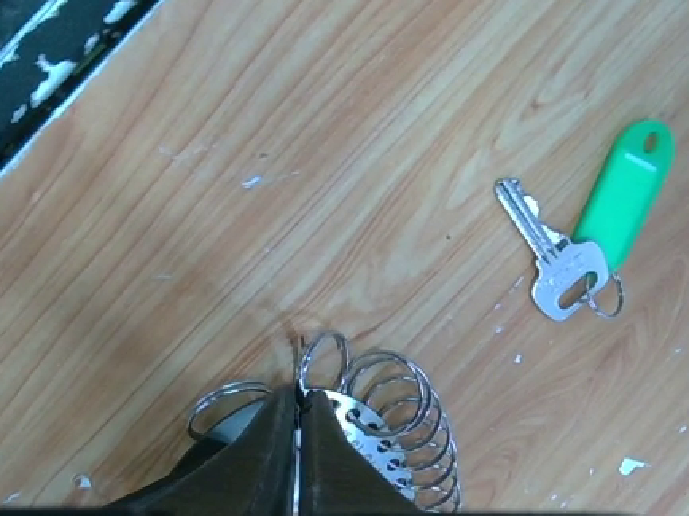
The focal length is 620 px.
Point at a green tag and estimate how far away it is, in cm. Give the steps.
Location: (640, 160)
Edge pixels: (599, 244), (659, 121)
Size in pixels = √((659 − 599)² + (244 − 121)²) = 137 px
True size ≈ 3.9 cm
Distance from the camera = focal length × true size / size in pixels = 620 × 3.9 / 137 = 17.6 cm
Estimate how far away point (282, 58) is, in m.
0.133
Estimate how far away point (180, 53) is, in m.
0.124
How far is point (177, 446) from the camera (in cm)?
15.6
